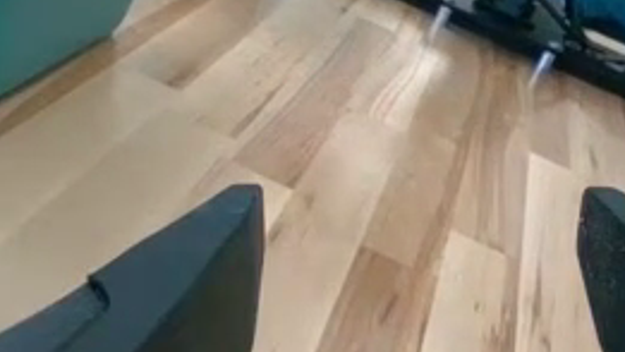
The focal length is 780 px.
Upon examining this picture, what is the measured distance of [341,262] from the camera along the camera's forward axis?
386 mm

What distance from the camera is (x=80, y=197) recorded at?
363 millimetres

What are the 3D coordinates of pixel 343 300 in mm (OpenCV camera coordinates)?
(15, 56, 364)

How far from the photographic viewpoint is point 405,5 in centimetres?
73.0

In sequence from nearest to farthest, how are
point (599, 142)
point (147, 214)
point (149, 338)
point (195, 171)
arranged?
point (149, 338)
point (147, 214)
point (195, 171)
point (599, 142)

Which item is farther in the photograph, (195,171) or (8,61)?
(195,171)

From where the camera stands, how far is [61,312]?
0.234 ft

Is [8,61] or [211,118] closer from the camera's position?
[8,61]

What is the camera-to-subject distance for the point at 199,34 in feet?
1.76

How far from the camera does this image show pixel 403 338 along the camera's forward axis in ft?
1.17

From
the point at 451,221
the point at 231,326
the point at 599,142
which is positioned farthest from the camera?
the point at 599,142

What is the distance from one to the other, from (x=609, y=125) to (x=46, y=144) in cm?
46.7

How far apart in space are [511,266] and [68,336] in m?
0.39

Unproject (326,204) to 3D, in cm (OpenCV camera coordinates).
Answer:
(0.8, 1.4, 42.2)

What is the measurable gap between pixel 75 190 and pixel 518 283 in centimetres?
23.2

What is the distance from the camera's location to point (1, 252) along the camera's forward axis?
1.054ft

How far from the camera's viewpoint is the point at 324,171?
448 mm

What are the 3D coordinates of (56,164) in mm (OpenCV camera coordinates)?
(-120, -7, 376)

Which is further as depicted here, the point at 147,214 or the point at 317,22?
the point at 317,22

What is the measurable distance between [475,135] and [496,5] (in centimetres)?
22.8

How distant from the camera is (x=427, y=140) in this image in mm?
520

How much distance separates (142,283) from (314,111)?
42.8 cm

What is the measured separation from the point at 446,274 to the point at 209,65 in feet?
0.68
